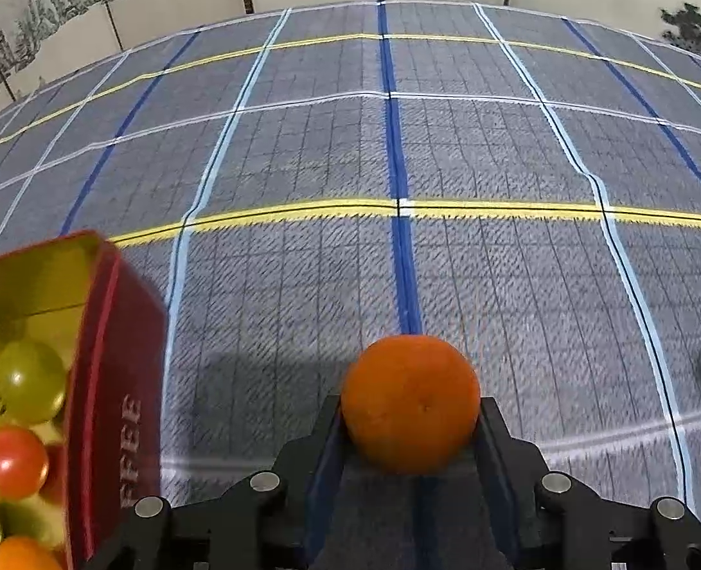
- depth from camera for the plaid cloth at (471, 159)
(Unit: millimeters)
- Around 194 millimeters.
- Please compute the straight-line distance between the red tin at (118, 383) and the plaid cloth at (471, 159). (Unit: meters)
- Around 0.190 meters.
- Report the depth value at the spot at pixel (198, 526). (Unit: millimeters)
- Around 65 millimeters.
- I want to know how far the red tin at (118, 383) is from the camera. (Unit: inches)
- Around 4.4 inches.
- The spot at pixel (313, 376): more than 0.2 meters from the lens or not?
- No.
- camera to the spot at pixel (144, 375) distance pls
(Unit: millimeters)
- Around 131 millimeters.
